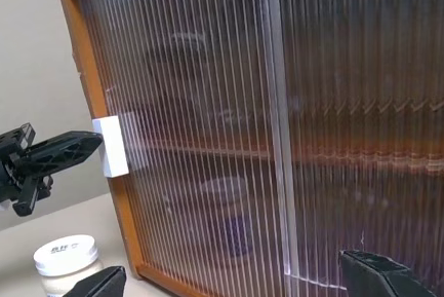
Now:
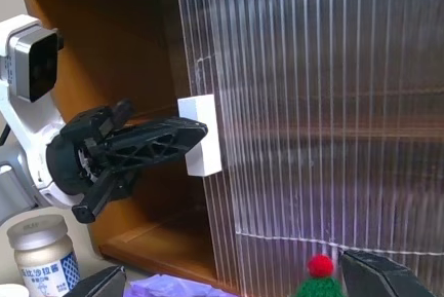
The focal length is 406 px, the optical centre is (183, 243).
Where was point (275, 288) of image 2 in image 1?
out of view
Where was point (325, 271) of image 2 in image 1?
out of view
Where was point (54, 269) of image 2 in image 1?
out of view
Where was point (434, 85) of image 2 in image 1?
out of view
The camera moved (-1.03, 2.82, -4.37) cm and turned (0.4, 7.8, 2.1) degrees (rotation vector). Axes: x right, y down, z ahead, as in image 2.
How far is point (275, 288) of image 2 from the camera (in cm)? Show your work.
Same point in image 1: out of view, so can't triangulate
Depth by eye ≈ 30.7 cm
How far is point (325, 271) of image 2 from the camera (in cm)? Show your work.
Same point in image 1: out of view, so can't triangulate
Depth by eye ≈ 17.9 cm
